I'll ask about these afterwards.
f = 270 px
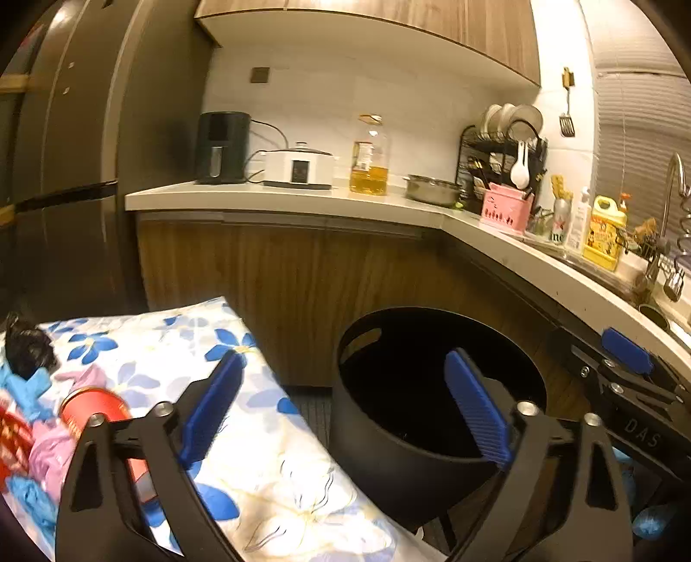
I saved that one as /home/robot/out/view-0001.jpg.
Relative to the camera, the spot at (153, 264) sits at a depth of 69.8 cm.
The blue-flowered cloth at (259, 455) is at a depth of 19.5 cm.
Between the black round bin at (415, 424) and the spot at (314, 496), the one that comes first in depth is the spot at (314, 496).
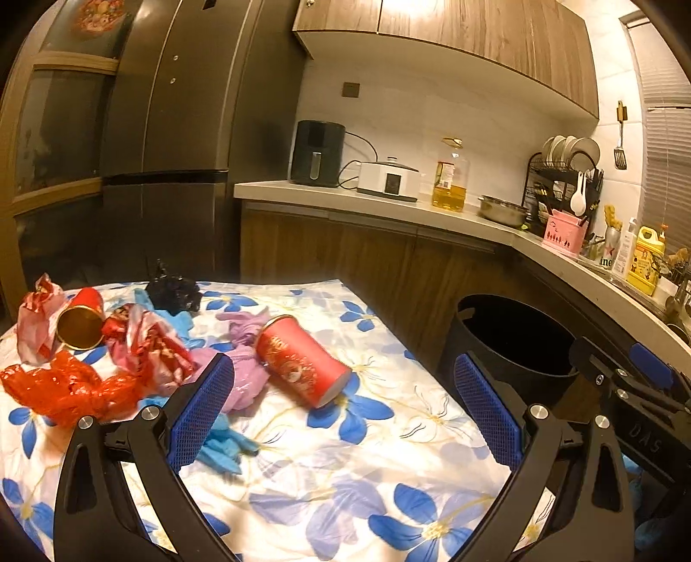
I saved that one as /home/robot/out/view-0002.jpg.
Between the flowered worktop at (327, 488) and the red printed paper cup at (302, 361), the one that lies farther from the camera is the red printed paper cup.
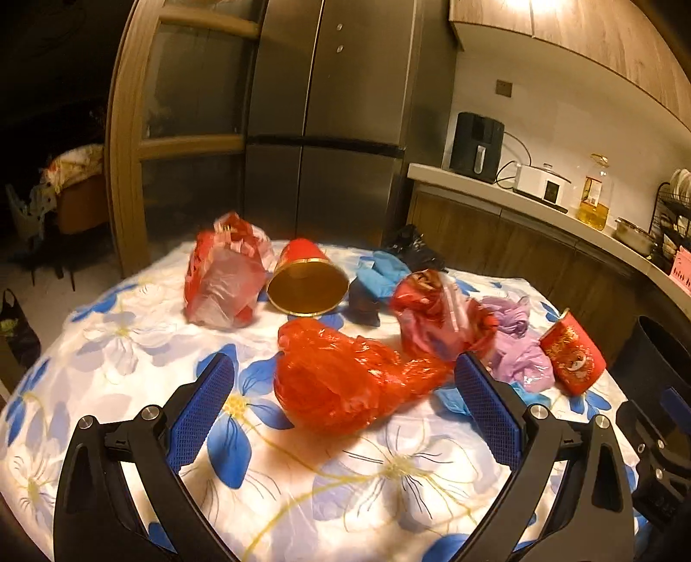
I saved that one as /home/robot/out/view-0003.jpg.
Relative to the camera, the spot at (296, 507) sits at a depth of 10.5 cm.
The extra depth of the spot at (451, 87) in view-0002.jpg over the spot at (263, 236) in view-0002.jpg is 15.2 cm.
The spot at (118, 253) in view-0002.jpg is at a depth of 85.6 cm.
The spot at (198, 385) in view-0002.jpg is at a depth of 7.9 cm.
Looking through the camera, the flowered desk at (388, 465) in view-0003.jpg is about 14.1 cm away.
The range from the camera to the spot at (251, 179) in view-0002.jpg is 94.4 cm.
